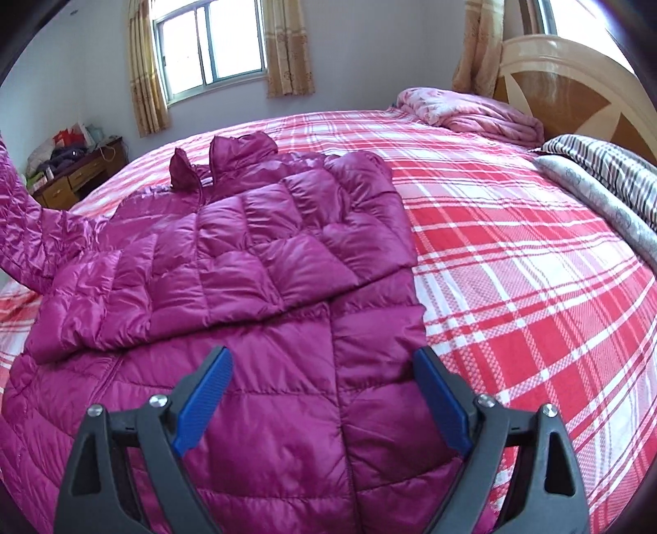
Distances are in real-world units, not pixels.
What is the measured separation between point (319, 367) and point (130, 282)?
0.164 metres

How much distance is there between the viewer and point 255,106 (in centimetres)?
164.4

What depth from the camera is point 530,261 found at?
168 mm

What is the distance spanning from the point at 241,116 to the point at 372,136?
1736 mm

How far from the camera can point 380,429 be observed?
89 mm

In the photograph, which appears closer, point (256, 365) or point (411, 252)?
point (256, 365)

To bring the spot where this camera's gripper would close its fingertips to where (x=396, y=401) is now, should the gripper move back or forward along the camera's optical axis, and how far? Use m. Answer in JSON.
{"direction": "back", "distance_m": 0.033}

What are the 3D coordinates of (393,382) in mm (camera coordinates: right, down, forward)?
(33, 46, 104)

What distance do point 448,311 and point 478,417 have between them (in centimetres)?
9.0

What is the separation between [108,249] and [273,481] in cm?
28.4

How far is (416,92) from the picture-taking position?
0.726 meters

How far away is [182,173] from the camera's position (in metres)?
0.293

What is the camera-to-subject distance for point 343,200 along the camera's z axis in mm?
203

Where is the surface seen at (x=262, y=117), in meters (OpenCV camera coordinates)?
(-0.475, -1.333, 1.709)

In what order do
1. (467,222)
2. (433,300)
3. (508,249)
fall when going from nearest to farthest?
(433,300) < (508,249) < (467,222)

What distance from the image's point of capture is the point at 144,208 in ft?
0.891

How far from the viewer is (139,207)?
27.4 cm

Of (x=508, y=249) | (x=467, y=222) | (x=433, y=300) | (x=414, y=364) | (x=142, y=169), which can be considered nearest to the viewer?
(x=414, y=364)

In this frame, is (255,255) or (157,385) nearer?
(157,385)

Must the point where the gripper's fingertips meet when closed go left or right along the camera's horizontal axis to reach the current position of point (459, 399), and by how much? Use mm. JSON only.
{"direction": "right", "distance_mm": 46}

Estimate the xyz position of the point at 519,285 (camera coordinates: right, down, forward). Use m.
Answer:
(0.154, 0.004, 0.149)

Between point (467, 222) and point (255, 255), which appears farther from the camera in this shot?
point (467, 222)

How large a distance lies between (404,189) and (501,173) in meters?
0.244

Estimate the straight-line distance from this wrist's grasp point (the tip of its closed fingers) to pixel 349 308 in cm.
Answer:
2.8

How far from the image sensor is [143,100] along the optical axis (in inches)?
51.83

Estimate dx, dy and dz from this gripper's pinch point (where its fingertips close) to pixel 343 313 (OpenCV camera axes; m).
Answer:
(0.012, -0.018, 0.009)

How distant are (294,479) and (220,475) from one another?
0.105ft
